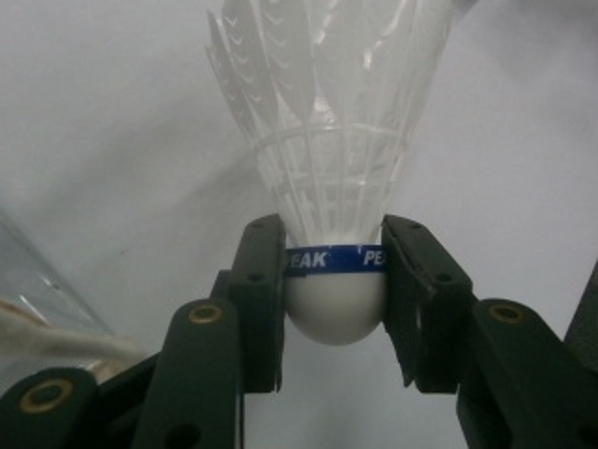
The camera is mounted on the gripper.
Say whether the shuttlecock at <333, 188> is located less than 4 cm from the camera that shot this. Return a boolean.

false

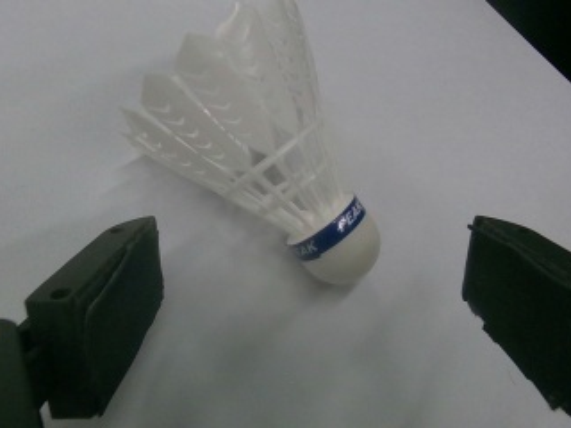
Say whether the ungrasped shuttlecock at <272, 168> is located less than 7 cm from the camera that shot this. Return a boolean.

false

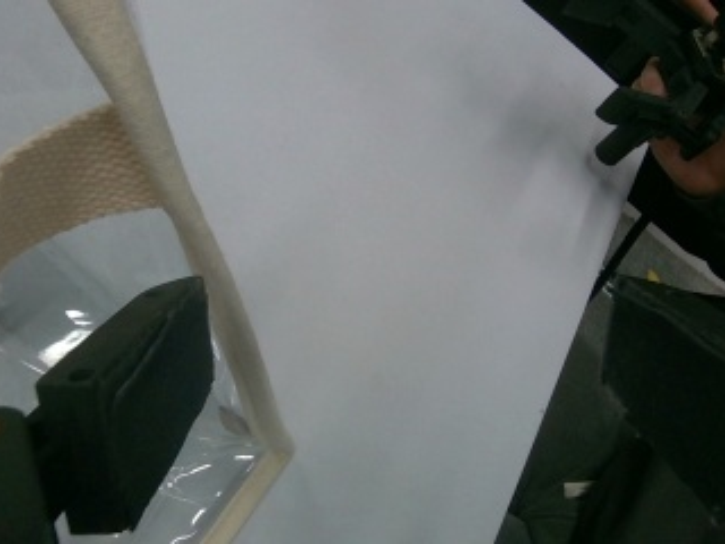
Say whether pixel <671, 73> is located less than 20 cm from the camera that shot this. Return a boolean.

false

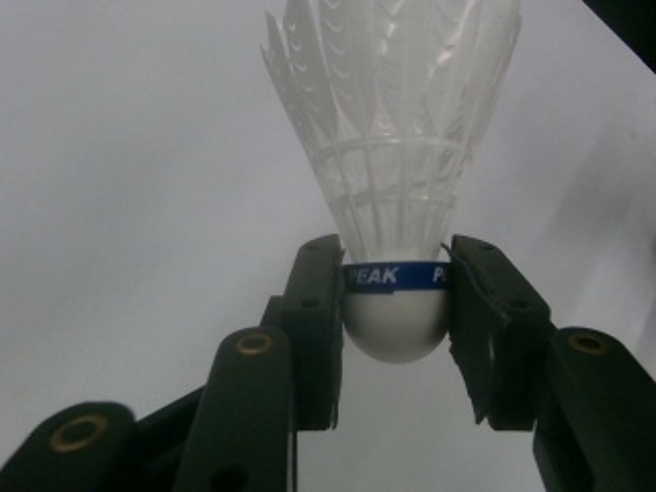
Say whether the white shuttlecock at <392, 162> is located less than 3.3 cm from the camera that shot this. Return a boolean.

false

